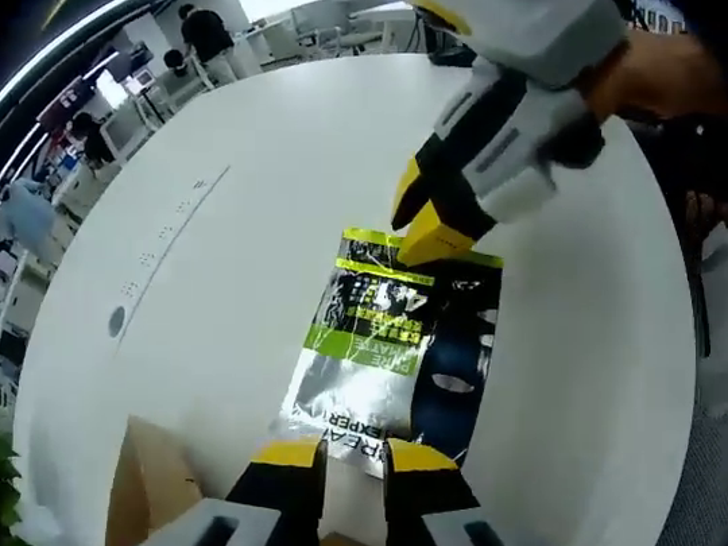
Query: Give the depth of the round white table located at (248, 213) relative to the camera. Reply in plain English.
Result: Looking through the camera, the round white table located at (248, 213) is about 10.7 inches away.
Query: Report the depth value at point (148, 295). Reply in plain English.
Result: The distance from the camera to point (148, 295) is 9.9 inches.
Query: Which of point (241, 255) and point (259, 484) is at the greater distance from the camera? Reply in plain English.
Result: Checking point (241, 255) against point (259, 484), the farther from the camera turns out to be point (241, 255).
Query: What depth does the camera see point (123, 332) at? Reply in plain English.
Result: From the viewpoint of this photo, point (123, 332) is 9.3 inches away.
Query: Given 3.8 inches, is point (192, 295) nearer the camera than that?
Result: No
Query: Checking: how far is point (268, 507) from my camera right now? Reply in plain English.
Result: The z-distance from the camera to point (268, 507) is 2.1 inches.
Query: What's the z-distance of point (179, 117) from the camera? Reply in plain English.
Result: Point (179, 117) has a depth from the camera of 24.6 inches.
